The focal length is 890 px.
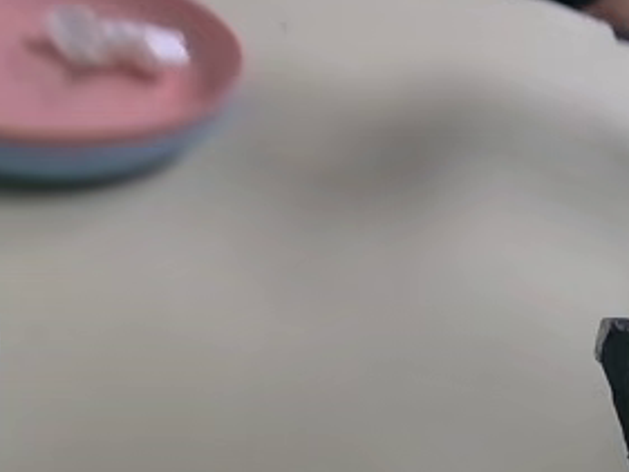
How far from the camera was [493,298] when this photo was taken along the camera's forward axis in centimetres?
34.9

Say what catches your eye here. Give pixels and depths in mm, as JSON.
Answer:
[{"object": "light blue plate", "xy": [14, 150], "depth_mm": 316}]

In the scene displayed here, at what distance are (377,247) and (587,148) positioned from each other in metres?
0.186

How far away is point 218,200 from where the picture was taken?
357 mm

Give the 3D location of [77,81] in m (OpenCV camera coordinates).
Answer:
(-0.108, -0.070, 0.397)

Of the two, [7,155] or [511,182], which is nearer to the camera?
[7,155]

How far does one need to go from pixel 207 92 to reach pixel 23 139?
107 mm

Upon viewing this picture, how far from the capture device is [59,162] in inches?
12.83

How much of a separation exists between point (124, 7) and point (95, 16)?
1.6 cm

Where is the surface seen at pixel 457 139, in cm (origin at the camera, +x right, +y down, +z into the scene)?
(7.1, -4.8, 45.9)

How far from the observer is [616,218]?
43.2 cm

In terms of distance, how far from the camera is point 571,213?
1.395 feet

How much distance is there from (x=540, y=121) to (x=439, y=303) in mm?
205

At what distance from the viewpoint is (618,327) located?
0.100 metres

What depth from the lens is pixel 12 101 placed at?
368mm

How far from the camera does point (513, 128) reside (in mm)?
487
